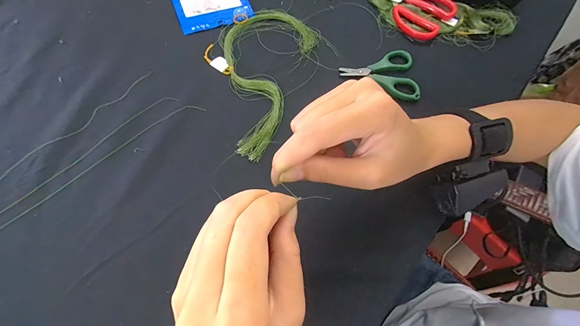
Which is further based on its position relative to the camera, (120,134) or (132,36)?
(132,36)

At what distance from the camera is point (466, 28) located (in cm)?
37.4

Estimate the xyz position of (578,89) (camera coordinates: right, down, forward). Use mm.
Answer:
(540, -138, 494)

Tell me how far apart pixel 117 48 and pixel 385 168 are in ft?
1.158

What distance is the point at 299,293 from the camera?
0.461 feet

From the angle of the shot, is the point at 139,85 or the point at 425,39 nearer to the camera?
the point at 139,85

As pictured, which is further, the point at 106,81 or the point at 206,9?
the point at 206,9

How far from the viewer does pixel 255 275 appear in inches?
4.33

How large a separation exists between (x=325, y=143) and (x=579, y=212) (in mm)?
264

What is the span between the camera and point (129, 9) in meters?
0.360

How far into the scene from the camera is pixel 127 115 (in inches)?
11.57

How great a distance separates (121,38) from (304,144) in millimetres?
330

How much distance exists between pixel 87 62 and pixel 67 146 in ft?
0.374

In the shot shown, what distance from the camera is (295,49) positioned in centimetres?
34.8

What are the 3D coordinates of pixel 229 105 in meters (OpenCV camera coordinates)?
(-0.070, -0.067, 0.306)

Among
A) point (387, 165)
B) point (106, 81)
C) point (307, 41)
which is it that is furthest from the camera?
point (307, 41)

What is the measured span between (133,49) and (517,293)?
2.553 ft

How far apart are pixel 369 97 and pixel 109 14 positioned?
385 mm

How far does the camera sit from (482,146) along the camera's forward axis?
0.717ft

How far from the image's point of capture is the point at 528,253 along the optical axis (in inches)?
20.64

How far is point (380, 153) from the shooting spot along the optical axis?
16.2cm

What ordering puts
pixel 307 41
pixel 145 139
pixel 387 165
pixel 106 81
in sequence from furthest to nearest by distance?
1. pixel 307 41
2. pixel 106 81
3. pixel 145 139
4. pixel 387 165

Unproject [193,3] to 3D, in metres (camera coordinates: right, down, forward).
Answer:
(-0.136, -0.225, 0.373)
